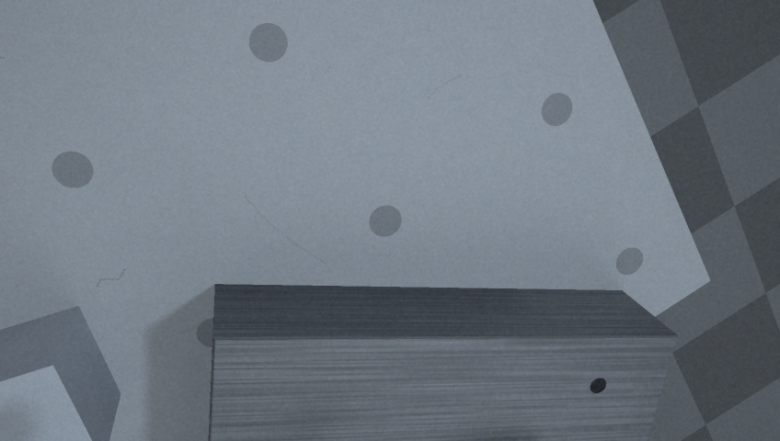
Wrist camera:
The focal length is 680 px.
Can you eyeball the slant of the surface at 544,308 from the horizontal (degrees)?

90

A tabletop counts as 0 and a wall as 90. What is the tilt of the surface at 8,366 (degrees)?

90

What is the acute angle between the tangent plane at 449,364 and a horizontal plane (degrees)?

0

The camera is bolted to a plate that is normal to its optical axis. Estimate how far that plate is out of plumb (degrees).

66

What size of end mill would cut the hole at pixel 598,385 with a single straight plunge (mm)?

5

